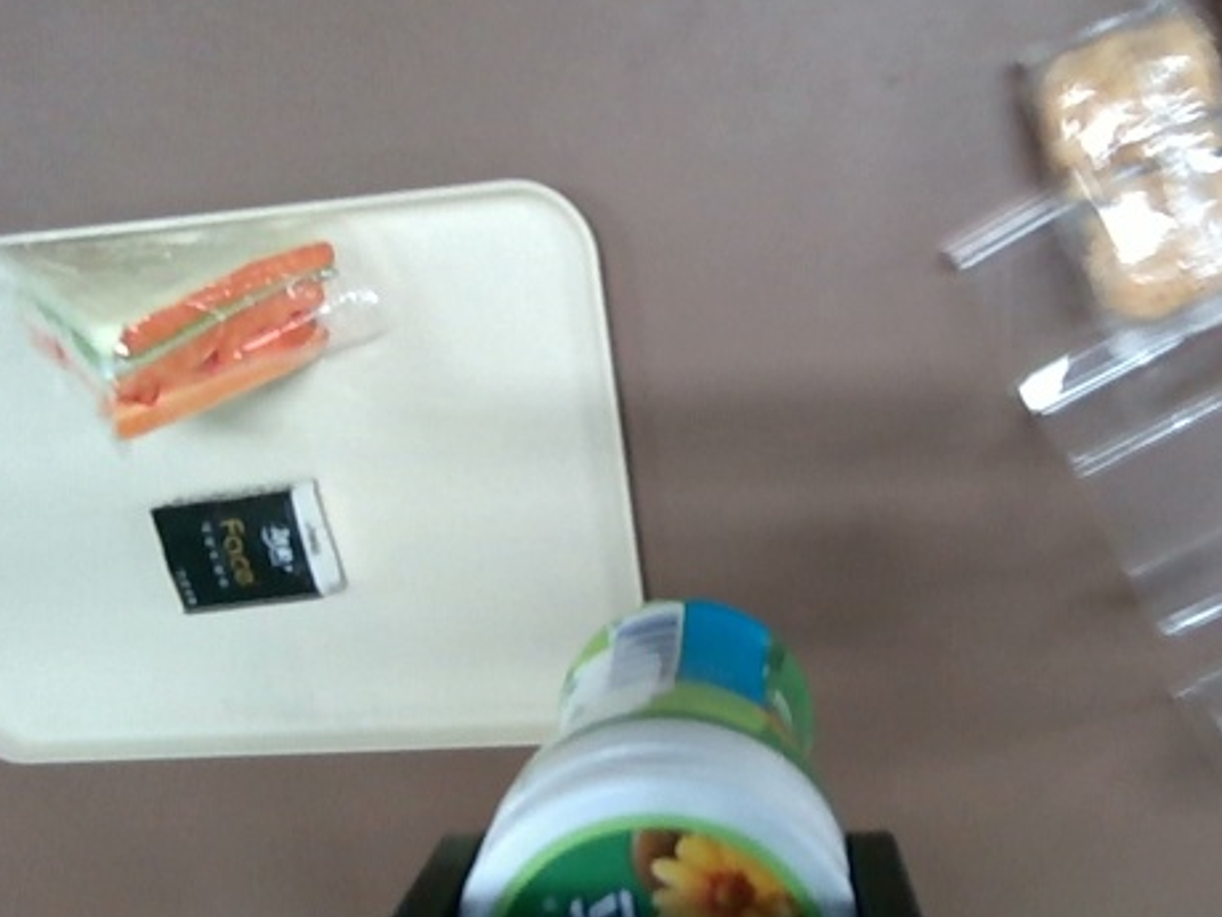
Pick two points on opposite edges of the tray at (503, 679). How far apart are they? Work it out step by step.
True span ~ 27.5 cm
Edges: (225, 214), (282, 753)
Apparent span = sqrt((282 - 225)**2 + (753 - 214)**2) = 542 px
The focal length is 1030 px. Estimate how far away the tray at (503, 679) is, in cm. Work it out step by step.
Distance from the camera = focal length * true span / apparent span = 1030 * 27.5 / 542 = 52.3 cm
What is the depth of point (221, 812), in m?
0.560
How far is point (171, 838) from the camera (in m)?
0.570
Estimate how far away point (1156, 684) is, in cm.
48.5
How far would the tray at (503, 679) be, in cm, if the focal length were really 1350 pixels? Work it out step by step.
Distance from the camera = focal length * true span / apparent span = 1350 * 27.5 / 542 = 68.5 cm
